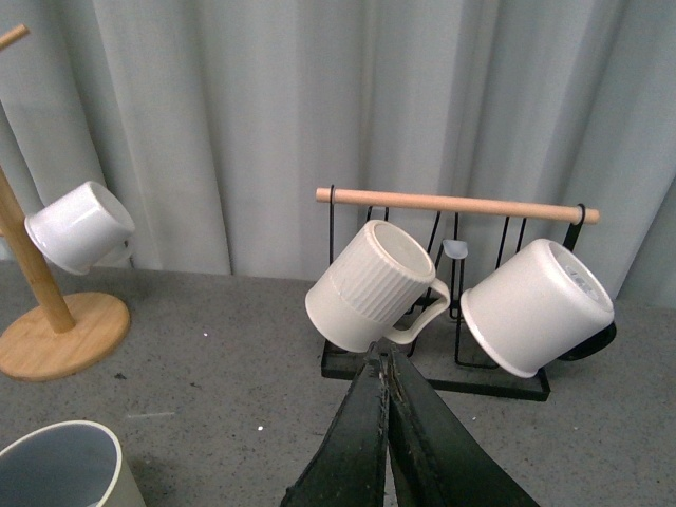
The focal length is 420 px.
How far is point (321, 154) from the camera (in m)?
0.470
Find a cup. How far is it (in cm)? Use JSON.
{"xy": [383, 269], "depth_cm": 33.3}
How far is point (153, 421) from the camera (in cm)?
38.2
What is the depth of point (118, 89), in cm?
42.3
